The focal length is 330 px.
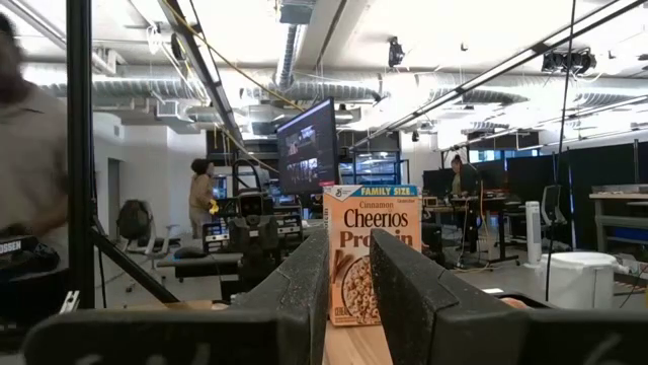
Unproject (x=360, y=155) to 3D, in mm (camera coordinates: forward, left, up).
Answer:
(5709, -700, 506)

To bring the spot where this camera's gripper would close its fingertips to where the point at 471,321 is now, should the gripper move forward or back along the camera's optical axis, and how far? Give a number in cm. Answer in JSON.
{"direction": "back", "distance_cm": 5.8}

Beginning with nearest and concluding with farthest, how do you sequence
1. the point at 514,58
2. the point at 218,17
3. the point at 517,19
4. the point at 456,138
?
the point at 218,17 < the point at 517,19 < the point at 514,58 < the point at 456,138

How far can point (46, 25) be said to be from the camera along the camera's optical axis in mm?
3219

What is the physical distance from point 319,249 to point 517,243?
6079 mm

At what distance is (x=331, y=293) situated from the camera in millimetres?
686

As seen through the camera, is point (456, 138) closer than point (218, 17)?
No

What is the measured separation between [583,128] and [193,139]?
21.925ft

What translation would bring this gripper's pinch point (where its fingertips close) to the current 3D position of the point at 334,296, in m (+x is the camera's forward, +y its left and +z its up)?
(0.577, -0.019, -0.216)

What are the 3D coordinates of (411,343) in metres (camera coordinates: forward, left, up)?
(0.074, -0.021, -0.036)

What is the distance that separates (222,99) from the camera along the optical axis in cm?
408.3

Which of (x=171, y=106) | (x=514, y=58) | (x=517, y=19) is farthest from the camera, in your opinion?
(x=171, y=106)

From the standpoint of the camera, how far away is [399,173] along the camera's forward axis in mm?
5670

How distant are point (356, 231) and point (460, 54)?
4516 mm

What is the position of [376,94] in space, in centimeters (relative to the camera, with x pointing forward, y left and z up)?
(487.2, -82.6, 133.9)

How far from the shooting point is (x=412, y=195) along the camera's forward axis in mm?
749

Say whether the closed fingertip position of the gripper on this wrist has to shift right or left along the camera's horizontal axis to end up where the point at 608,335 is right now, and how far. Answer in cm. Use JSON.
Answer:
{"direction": "right", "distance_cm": 1.9}

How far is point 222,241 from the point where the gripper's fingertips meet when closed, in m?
0.54

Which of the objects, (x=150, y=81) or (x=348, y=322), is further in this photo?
(x=150, y=81)

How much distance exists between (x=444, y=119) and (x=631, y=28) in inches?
98.20

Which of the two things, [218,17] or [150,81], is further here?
[150,81]

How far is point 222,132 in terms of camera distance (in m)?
5.25

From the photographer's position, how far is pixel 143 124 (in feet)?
17.92

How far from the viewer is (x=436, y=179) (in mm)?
5326

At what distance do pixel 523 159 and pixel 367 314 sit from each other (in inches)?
204.98

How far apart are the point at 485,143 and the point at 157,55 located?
524.5 centimetres

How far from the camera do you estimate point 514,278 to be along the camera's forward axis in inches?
152.76
